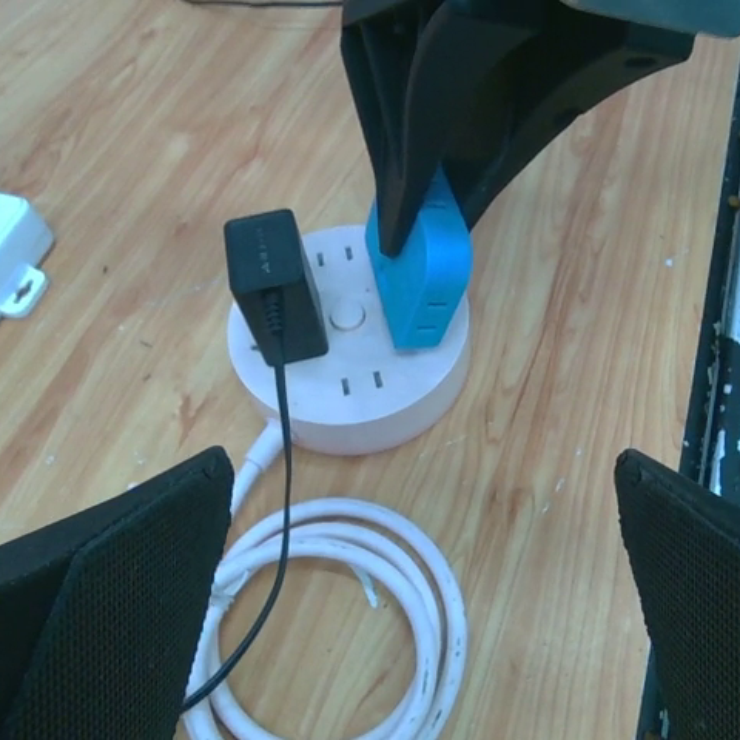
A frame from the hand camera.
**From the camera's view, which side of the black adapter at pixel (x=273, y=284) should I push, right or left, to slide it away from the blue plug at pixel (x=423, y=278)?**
right

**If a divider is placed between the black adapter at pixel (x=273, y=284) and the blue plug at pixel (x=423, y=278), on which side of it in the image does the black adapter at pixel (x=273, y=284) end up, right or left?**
left

